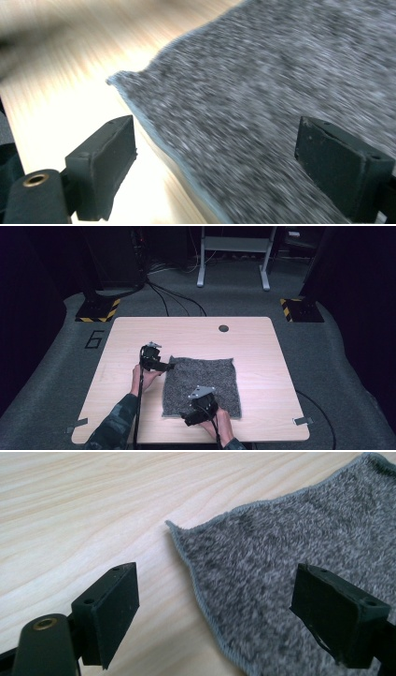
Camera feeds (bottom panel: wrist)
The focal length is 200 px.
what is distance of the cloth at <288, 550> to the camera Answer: The depth is 6.4 inches.
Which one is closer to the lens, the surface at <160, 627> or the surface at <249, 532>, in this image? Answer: Looks like the surface at <160, 627>.
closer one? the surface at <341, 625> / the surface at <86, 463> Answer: It looks like the surface at <341, 625> is nearer.
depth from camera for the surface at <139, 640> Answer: 4.8 inches, roughly.
